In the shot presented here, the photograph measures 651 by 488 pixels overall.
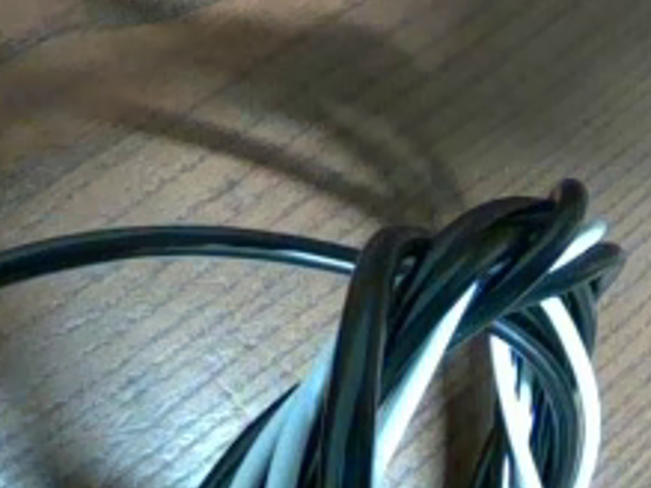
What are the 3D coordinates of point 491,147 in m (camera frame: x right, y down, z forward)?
(0.034, -0.020, 0.195)

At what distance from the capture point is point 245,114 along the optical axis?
17.4 cm

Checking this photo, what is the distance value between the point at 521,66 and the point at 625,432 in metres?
0.082

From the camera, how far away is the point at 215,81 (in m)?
0.172

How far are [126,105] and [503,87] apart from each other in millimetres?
77

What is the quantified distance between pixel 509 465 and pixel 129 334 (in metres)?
0.070

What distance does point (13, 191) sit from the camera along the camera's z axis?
0.520 ft

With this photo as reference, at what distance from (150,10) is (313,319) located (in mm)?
63

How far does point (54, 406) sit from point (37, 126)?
4.6 centimetres

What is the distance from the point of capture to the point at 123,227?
0.165 m

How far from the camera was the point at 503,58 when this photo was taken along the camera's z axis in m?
0.196

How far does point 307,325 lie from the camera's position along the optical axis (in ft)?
0.588

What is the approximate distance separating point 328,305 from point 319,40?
0.049 metres

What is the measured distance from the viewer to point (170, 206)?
0.554ft

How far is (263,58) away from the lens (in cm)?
17.5

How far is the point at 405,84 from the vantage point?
0.615 feet

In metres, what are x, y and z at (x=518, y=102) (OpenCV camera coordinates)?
(0.040, -0.029, 0.198)

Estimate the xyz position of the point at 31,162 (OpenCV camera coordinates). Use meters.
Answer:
(-0.048, -0.014, 0.160)
